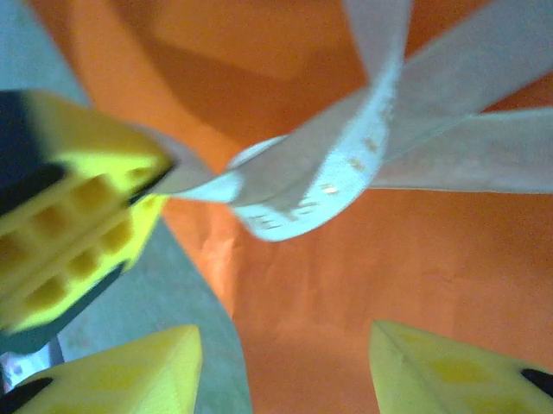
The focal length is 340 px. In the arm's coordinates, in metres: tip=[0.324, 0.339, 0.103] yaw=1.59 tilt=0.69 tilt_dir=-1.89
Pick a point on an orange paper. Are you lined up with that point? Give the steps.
Orange paper: at (223, 75)
Going straight down, the gripper lands at: (372, 268)
Gap right in the image ≈ -0.067 m
Gap up in the image ≈ 0.082 m
Image right, in the arm's axes = (cos(yaw), sin(yaw)) = (cos(1.59), sin(1.59)) = (-0.019, 1.000)
Image up, in the arm's axes = (-sin(yaw), cos(yaw)) = (-1.000, -0.019)
Move = gap right × image right + gap up × image up = -0.067 × (-0.019, 1.000) + 0.082 × (-1.000, -0.019) = (-0.081, -0.069) m
Target = tip + move = (0.324, 0.339) + (-0.081, -0.069) = (0.243, 0.270) m
Distance to move = √((-0.081)² + (-0.069)²) = 0.106 m
Lined up (within 0.02 m)? 0.106 ≥ 0.02, so no
